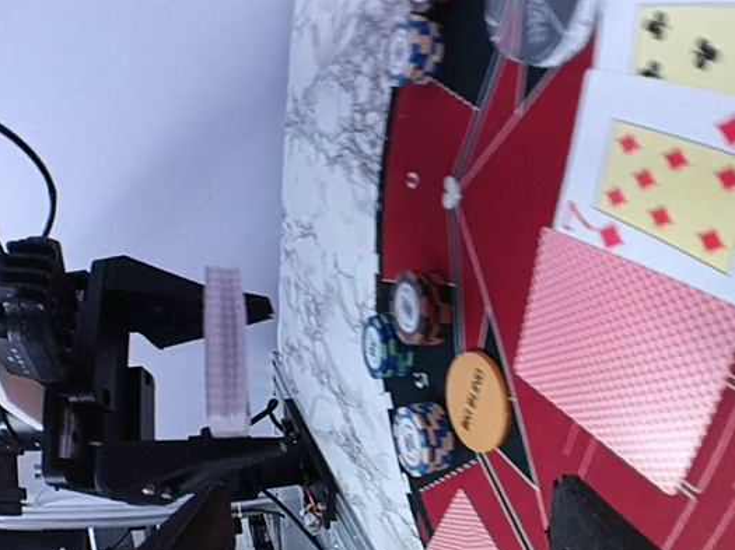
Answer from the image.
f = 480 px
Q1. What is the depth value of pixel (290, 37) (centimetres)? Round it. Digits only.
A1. 60

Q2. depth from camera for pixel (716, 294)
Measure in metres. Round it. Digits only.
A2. 0.11

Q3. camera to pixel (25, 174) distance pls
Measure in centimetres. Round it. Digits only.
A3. 55

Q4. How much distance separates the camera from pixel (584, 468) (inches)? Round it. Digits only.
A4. 6

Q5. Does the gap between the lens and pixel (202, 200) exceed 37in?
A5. Nope.

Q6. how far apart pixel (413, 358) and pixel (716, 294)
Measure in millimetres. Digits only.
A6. 193

